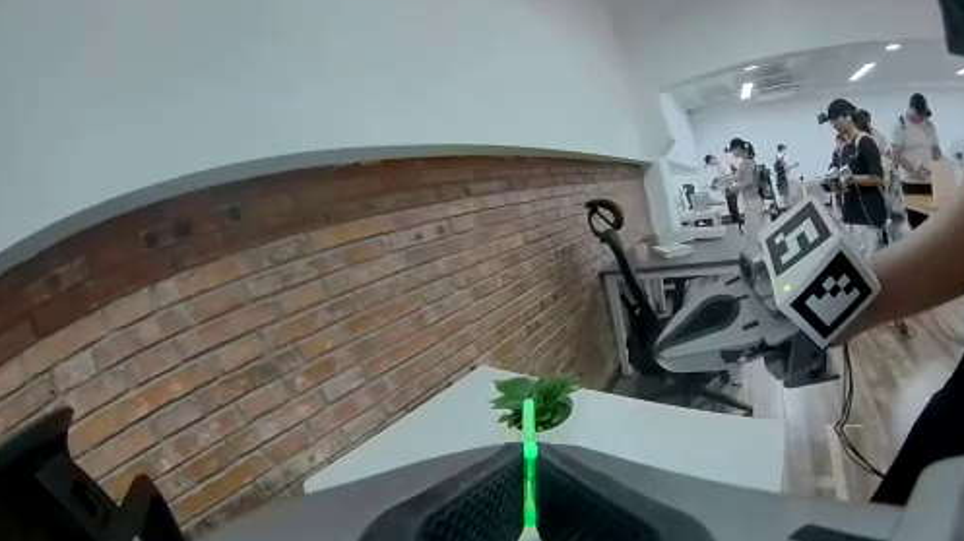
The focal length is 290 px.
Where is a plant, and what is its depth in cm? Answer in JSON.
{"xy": [551, 392], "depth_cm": 46.9}
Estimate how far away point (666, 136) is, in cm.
236.1
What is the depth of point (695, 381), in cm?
130.4
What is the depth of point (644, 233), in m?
2.431
